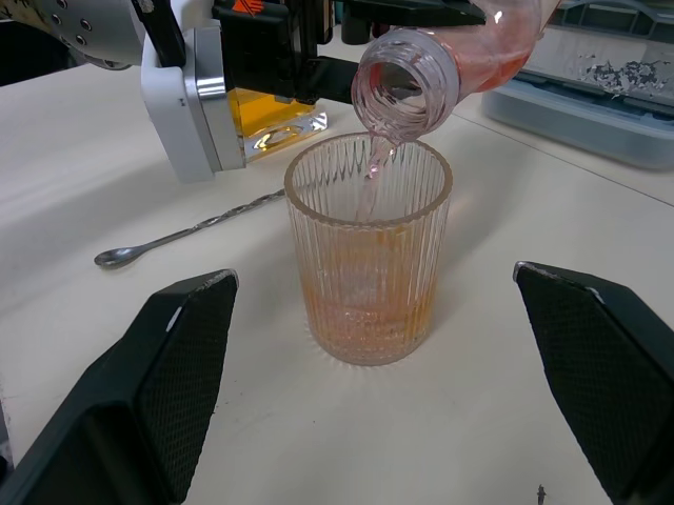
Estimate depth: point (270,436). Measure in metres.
0.192 metres
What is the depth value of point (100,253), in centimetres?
28.3 centimetres
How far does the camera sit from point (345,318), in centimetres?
18.5 centimetres
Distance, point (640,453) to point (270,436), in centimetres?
16.0 centimetres
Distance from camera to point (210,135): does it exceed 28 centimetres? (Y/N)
N
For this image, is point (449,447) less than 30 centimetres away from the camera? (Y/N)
Y
